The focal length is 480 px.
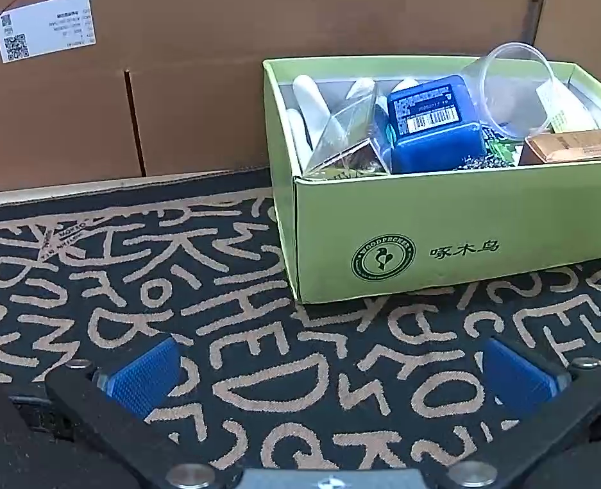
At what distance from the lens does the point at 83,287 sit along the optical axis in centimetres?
27.4

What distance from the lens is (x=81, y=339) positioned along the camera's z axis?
0.243 metres

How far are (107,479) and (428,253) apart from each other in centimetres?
22.0

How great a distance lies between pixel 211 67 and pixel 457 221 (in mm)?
207

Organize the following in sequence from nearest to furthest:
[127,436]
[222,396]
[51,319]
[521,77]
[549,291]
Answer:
[127,436], [222,396], [51,319], [549,291], [521,77]

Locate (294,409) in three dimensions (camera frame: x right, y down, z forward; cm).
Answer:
(-0.3, 7.8, 21.7)

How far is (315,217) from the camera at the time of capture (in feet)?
0.740

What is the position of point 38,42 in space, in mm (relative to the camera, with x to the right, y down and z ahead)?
(-192, -142, 285)

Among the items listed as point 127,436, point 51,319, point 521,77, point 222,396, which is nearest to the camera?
point 127,436

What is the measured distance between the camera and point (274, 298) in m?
0.274

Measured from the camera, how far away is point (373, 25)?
12.90 inches

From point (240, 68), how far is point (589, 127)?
26.5 centimetres

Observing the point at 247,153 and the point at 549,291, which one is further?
the point at 247,153

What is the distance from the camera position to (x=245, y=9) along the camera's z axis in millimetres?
304

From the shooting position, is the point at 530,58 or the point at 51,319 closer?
the point at 51,319

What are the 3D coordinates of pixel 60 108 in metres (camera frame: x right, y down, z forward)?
(-0.185, -0.101, 0.322)

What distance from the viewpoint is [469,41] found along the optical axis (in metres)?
0.347

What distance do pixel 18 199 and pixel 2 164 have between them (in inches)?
1.33

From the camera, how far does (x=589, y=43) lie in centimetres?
35.2

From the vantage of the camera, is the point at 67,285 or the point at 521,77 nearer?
the point at 67,285

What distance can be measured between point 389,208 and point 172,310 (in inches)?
5.22

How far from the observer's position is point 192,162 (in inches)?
14.76

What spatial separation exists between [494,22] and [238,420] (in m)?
0.347
